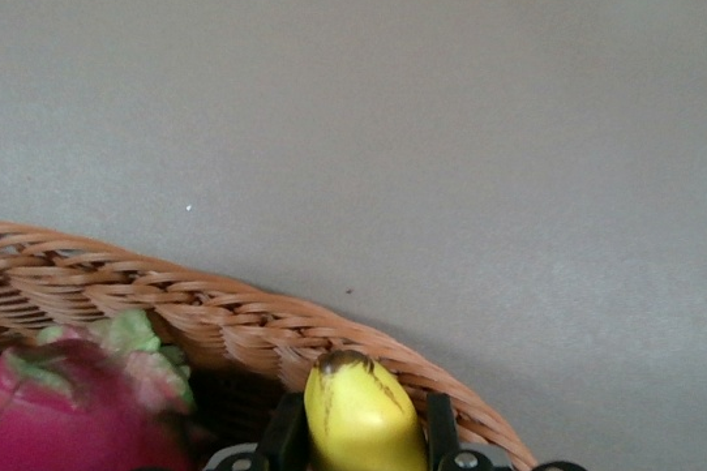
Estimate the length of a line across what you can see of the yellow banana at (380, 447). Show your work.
Real size ≈ 3.1 cm
Opposite edges: (311, 459), (424, 440)
Size in pixels = sqrt((424 - 311)^2 + (459 - 440)^2) = 115 px
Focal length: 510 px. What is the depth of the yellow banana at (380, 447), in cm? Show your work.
Distance from the camera = focal length * real size / size in pixels = 510 * 3.1 / 115 = 13.7 cm
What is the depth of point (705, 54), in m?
0.26
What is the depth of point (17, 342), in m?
0.18
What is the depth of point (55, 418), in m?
0.13
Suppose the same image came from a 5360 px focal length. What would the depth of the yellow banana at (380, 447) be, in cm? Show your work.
Distance from the camera = focal length * real size / size in pixels = 5360 * 3.1 / 115 = 144.5 cm
